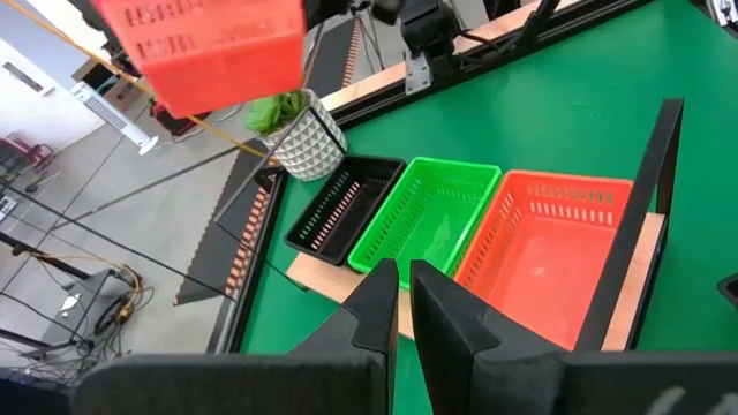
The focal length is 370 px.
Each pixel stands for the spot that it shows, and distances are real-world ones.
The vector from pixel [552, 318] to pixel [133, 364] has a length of 36 cm.
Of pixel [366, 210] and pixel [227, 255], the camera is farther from pixel [227, 255].
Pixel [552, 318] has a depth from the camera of 33 cm.
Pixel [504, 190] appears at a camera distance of 38 cm.
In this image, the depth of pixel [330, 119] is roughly 72 cm.
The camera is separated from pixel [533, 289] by 36 cm.
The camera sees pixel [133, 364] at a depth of 4 cm.
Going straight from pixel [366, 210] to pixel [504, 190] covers 21 cm.
